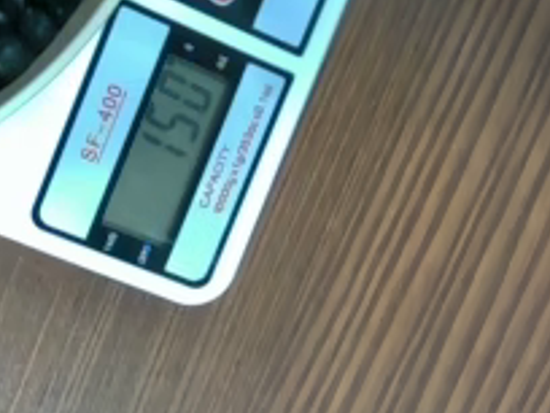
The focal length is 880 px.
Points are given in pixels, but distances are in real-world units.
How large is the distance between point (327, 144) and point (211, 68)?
4.7 cm

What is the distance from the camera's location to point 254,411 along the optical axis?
27.9 centimetres

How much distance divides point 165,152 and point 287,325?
6.9 centimetres

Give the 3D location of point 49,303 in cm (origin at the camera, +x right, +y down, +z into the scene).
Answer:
(-7.0, 3.0, 26.4)

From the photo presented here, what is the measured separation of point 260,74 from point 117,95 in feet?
0.138

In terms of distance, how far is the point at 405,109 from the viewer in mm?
282

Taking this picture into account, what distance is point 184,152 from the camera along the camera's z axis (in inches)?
9.97

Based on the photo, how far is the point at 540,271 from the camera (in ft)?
0.964

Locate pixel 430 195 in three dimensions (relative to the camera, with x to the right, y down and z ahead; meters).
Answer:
(0.047, -0.003, 0.285)

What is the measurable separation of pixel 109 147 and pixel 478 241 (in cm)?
12.2

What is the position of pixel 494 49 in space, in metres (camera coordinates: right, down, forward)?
(0.066, -0.048, 0.286)

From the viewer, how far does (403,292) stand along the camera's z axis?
28.6 centimetres

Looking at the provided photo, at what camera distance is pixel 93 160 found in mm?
245

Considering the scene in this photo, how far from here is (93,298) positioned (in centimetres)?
26.6

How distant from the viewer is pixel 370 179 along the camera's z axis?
11.06 inches

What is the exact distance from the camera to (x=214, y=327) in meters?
0.275
